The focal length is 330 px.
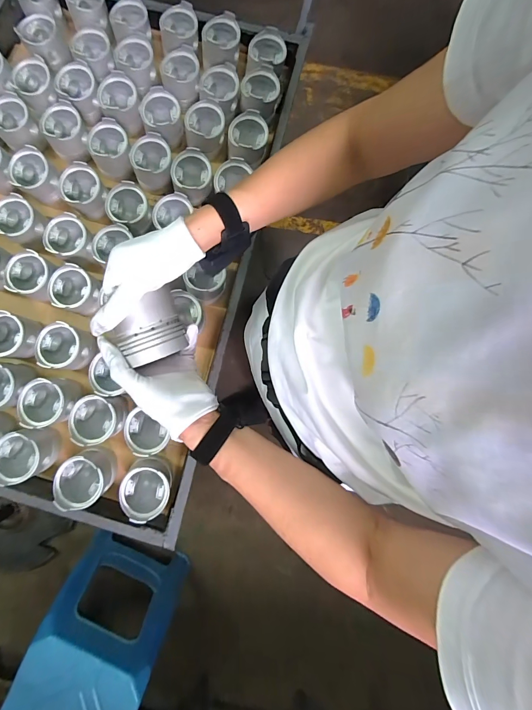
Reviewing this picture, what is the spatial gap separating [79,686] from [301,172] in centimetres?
113.6

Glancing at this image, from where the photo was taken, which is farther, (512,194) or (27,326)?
(27,326)

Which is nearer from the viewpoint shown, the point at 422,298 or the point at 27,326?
the point at 422,298

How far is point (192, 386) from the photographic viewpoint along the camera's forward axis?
375 mm

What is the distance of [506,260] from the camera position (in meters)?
0.17

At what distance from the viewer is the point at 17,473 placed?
22.21 inches

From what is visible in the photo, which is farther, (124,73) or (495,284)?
(124,73)

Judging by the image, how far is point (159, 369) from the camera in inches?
15.41

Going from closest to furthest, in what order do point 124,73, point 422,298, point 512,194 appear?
point 512,194 → point 422,298 → point 124,73

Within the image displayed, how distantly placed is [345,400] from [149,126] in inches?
25.35

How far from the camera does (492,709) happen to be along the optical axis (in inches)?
8.15

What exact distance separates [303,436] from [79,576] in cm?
95.1

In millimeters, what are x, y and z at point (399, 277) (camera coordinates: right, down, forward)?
(83, -54, 220)

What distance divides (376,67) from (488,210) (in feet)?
6.45

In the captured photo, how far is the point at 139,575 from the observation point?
41.24 inches

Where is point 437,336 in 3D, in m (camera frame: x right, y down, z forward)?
(0.092, -0.015, 0.198)

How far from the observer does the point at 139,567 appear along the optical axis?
106.0cm

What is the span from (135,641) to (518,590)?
0.98 metres

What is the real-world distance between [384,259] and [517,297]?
83mm

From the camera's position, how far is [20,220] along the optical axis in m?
0.58

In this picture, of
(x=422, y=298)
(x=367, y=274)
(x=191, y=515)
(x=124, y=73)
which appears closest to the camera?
(x=422, y=298)

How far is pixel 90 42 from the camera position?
0.57 m

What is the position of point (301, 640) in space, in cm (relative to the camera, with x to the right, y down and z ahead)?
(10.1, 101.9, 139.6)
